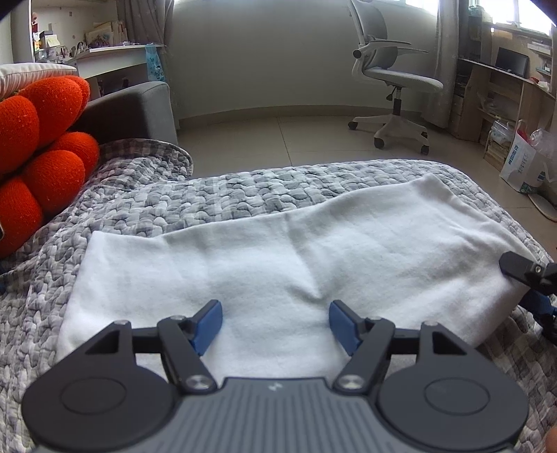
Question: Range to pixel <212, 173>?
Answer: Somewhere near 125.3 centimeters.

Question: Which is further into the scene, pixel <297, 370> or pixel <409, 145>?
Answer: Farther: pixel <409, 145>

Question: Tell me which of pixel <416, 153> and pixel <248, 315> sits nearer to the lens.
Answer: Pixel <248, 315> is nearer the lens.

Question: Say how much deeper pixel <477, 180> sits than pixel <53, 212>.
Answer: Depth difference is 85.0 centimeters.

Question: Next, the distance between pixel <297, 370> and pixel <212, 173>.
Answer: roughly 123.9 centimeters

